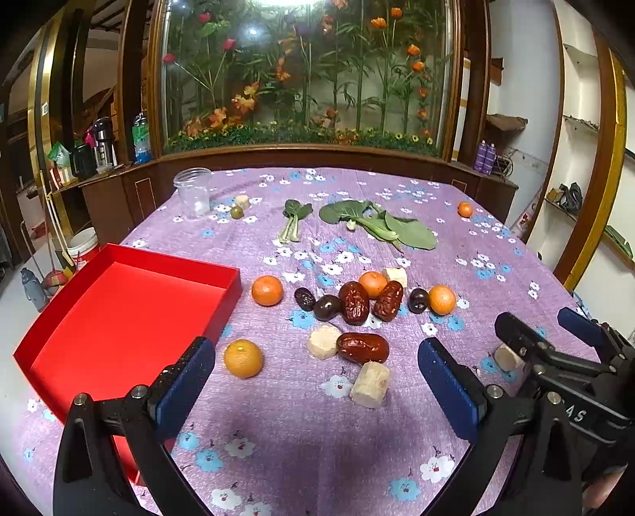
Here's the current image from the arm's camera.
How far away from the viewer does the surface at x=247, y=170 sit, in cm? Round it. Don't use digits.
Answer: sixty-seven centimetres
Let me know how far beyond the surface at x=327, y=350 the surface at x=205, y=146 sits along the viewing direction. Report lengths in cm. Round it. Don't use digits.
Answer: ninety-eight centimetres
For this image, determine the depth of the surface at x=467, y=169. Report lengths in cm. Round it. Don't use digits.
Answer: one hundred twenty-seven centimetres
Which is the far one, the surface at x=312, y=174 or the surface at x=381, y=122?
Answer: the surface at x=381, y=122
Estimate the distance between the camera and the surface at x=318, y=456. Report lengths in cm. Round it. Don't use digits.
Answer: fourteen centimetres
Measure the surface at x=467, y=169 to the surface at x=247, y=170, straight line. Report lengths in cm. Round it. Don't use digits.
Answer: one hundred thirty-seven centimetres
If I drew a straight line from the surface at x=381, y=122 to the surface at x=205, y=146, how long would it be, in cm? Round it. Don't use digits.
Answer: one hundred five centimetres
